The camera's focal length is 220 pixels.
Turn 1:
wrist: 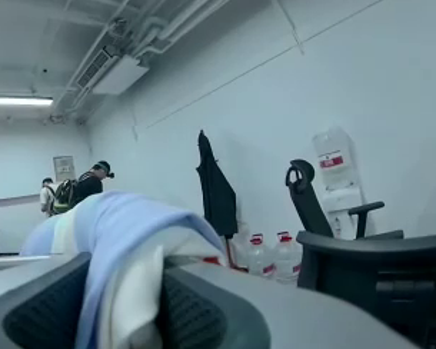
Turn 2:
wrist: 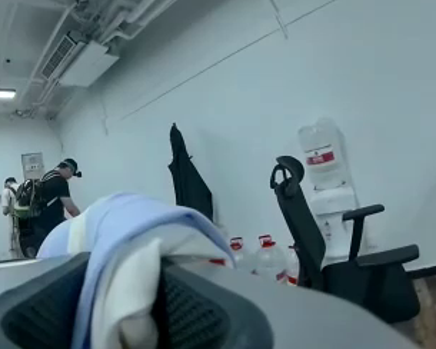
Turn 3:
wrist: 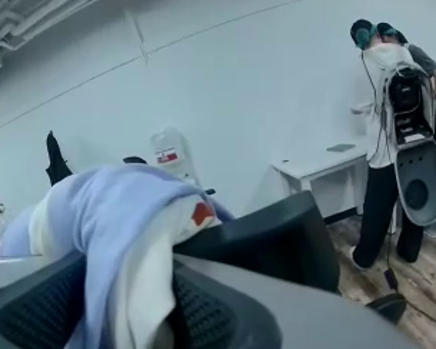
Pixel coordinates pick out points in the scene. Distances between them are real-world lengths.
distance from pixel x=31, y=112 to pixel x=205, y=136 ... 2.00 meters
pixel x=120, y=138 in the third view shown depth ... 1.89 meters
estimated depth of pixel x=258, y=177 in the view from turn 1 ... 2.26 meters
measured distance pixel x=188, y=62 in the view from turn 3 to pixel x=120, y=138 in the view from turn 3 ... 0.97 meters
